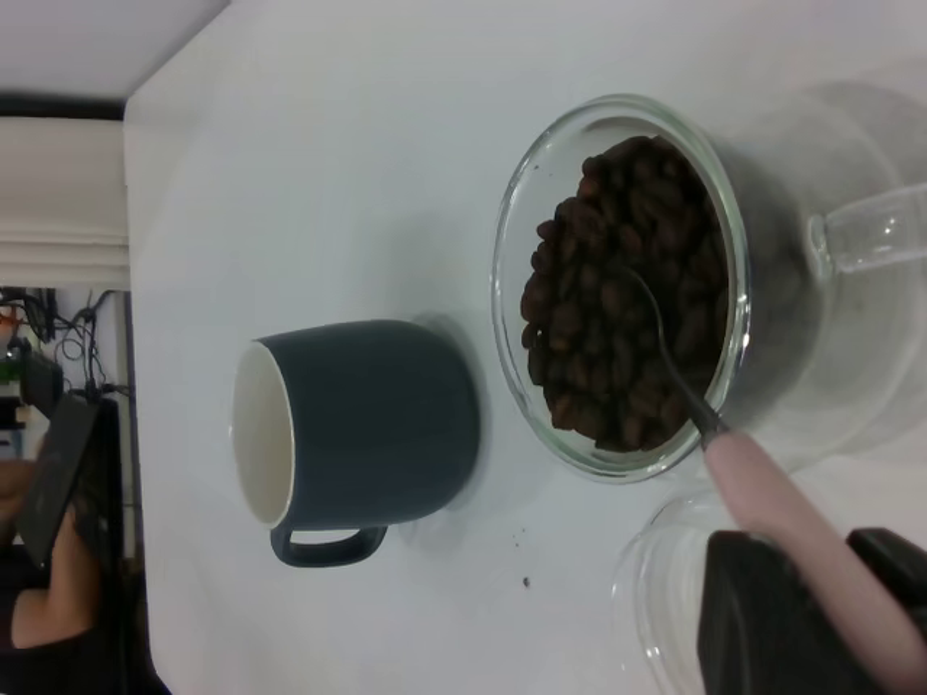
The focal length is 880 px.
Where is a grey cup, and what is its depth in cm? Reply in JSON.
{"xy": [362, 422], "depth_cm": 35.3}
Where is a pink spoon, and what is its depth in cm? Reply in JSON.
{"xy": [784, 498], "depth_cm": 12.2}
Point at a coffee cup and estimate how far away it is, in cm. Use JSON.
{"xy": [622, 290], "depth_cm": 21.1}
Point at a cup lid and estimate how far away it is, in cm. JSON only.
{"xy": [661, 592], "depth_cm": 30.3}
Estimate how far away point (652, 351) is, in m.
0.20
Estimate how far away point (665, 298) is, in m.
0.20
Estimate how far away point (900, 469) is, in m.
0.23
